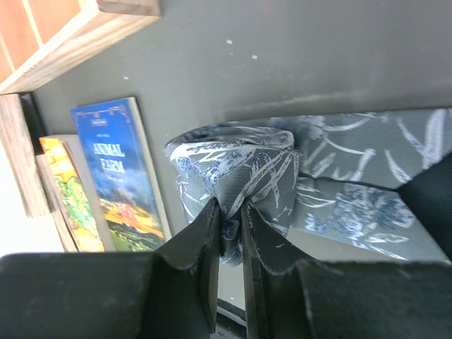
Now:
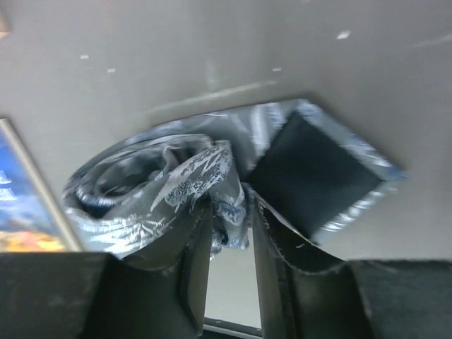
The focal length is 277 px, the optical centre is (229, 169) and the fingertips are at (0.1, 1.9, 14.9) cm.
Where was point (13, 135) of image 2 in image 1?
[138, 113]
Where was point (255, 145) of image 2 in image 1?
[421, 157]
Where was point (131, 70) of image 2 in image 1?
[277, 57]
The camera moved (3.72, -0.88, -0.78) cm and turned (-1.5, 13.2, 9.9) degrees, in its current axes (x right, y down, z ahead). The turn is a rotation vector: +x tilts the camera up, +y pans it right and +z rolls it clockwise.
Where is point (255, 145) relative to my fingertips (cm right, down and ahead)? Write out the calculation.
Match in image 1: (421, 157)
Lens distortion: small
Corrected for the turn = (421, 157) rotated by (1.5, -13.2, -9.9) degrees = (334, 127)
Shift in x = 334 − 255 = 79 px
Pixels from centre = 334 − 229 = 105 px
Depth = (focal length × move right − pixels from centre × move ahead) ÷ shift = (277 × 3.72 − 105 × (-0.78)) ÷ 79 = (1030.44 − (-81.9)) ÷ 79 = 1112.34 ÷ 79 = 14.1 cm
Right of the camera = (x − centre x) × depth ÷ focal length = (255 − 229) × 14.1 ÷ 277 = 1.3 cm
Down from the camera = (y − centre y) × depth ÷ focal length = (145 − 169) × 14.1 ÷ 277 = -1.2 cm
From the fingertips = (right, down, depth) − fingertips = (1.3, -1.2, 14.1) − (0.1, 1.9, 14.9) = (1.2, -3.1, -0.8) cm
Between the fingers? no
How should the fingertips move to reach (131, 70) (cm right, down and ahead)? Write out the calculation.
Match in image 1: (277, 57)
Lens distortion: small
Corrected for the turn = (277, 57) rotated by (1.5, -13.2, -9.9) degrees = (192, 48)
Shift in x = 192 − 131 = 61 px
Pixels from centre = 192 − 229 = -37 px
Depth = (focal length × move right − pixels from centre × move ahead) ÷ shift = (277 × 3.72 − (-37) × (-0.78)) ÷ 61 = (1030.44 − 28.86) ÷ 61 = 1001.58 ÷ 61 = 16.4 cm
Right of the camera ≈ -5.9 cm
Down from the camera ≈ -6.0 cm
From the fingertips = (right, down, depth) − fingertips = (-5.9, -6.0, 16.4) − (0.1, 1.9, 14.9) = (-6.0, -7.9, 1.5) cm
Between the fingers? no
